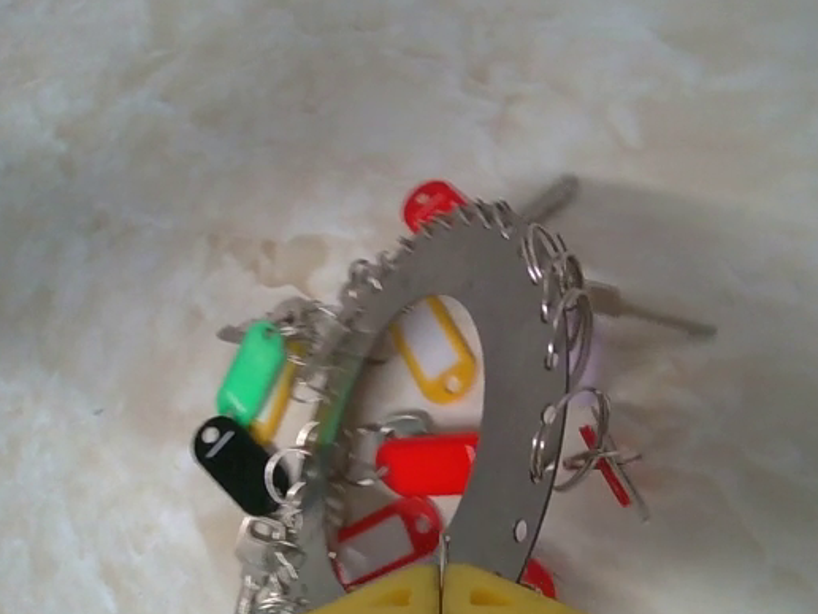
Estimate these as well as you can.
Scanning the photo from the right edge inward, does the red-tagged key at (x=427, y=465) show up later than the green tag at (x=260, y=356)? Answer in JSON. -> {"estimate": "no"}
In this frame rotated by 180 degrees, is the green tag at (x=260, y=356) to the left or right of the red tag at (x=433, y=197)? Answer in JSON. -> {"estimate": "right"}
